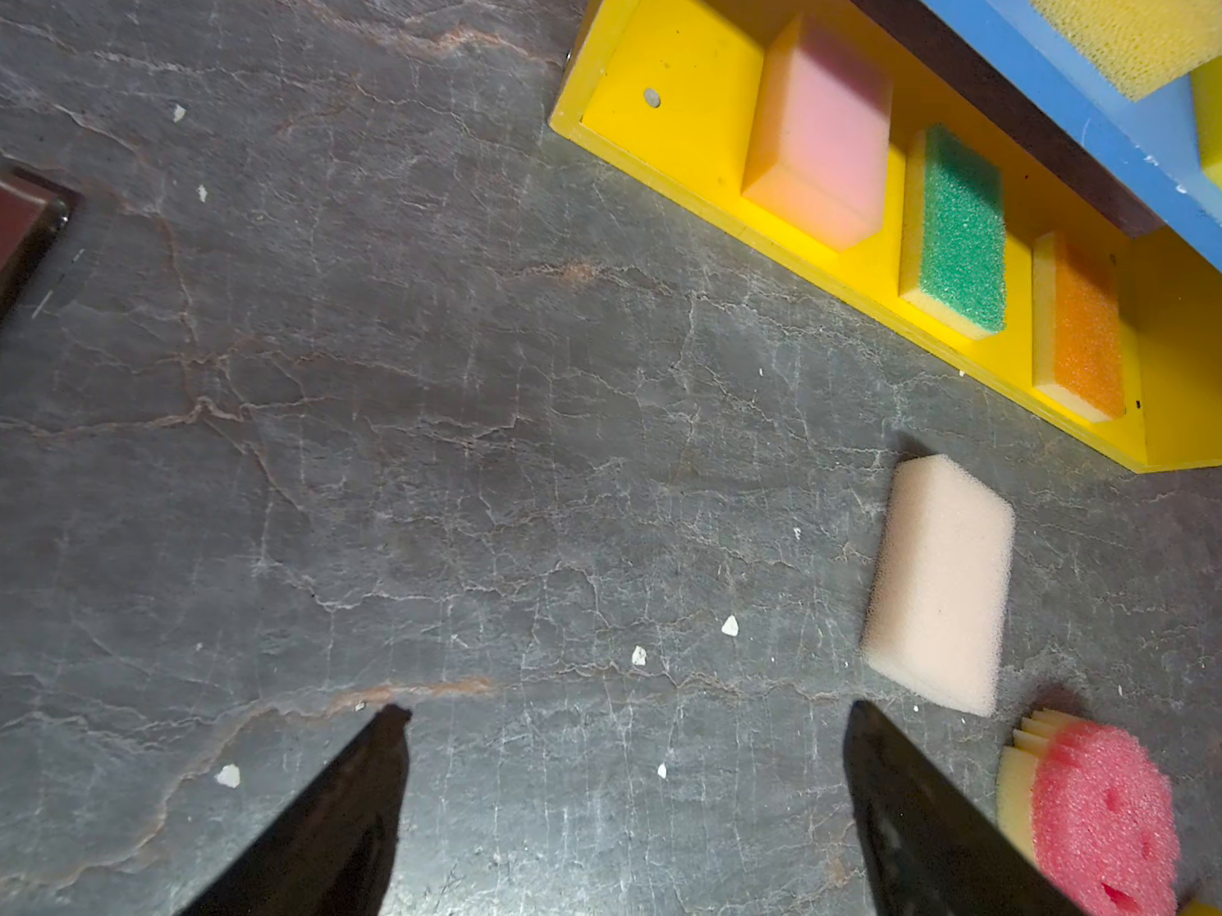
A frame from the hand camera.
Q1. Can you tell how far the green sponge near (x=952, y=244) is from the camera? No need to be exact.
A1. 34 cm

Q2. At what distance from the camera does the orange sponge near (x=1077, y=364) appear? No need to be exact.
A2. 38 cm

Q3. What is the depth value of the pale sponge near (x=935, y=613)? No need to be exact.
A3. 28 cm

